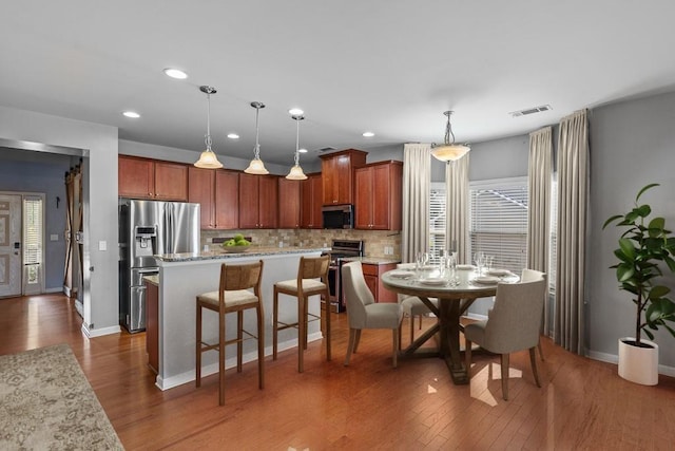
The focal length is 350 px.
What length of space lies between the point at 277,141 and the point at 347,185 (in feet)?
4.51

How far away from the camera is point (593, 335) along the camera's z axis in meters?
3.79

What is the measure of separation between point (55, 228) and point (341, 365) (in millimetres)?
6847

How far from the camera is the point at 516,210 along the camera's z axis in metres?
4.89

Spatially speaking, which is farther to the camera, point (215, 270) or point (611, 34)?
point (215, 270)

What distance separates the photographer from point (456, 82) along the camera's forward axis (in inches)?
121

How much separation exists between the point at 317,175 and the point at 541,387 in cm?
483

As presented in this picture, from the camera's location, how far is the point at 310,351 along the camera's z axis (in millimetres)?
3891

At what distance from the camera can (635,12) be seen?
6.77 ft

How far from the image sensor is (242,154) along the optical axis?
6.36 m

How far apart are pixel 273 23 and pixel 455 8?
110 centimetres

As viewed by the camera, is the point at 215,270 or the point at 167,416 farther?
the point at 215,270

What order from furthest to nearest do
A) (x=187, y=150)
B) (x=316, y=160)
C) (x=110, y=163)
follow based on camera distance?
(x=316, y=160) > (x=187, y=150) > (x=110, y=163)

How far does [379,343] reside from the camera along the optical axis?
4.13 meters

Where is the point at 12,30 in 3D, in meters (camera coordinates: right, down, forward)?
(-2.11, -1.26, 2.26)

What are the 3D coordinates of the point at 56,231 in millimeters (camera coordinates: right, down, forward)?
(-5665, 128, 7027)

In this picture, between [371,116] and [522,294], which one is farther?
[371,116]

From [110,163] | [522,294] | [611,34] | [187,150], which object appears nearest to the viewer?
[611,34]

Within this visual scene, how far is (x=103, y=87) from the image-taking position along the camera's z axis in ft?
10.4

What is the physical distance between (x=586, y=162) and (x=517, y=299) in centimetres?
199

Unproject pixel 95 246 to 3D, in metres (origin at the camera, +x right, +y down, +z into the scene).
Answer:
(-3.03, 0.26, 4.37)

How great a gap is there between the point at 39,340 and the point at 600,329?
6.39 m

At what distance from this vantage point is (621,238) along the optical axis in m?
3.43
